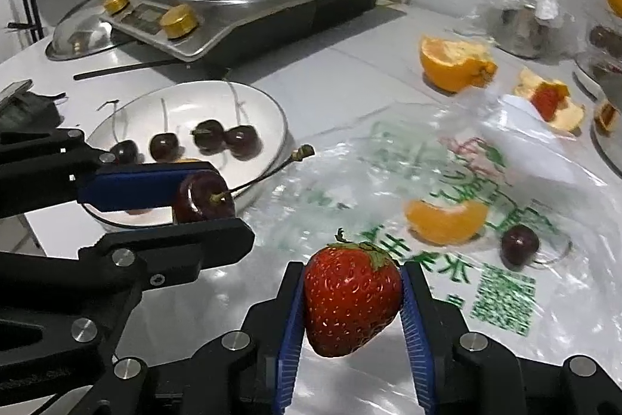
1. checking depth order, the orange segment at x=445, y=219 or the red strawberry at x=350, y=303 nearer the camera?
The red strawberry.
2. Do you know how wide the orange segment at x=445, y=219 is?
Approx. 1.1 in.
